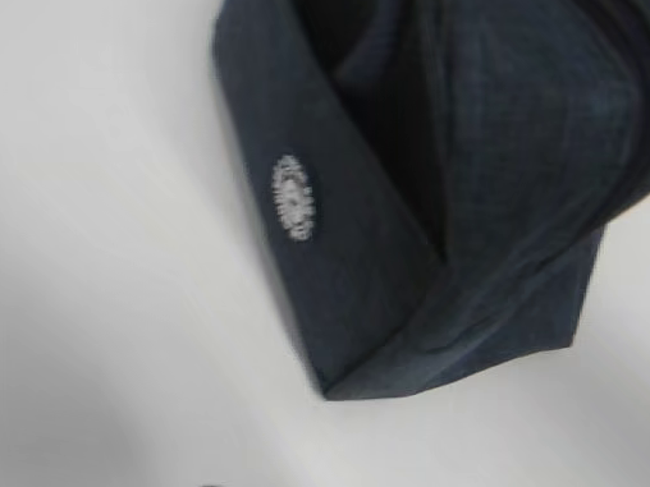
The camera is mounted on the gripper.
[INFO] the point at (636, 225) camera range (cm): 25.3
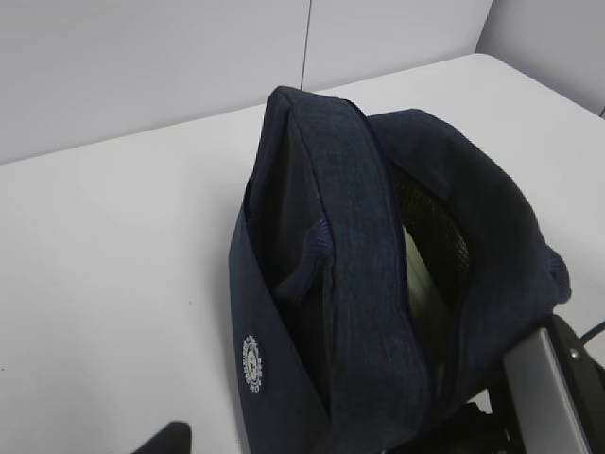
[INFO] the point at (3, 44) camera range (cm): 38.8
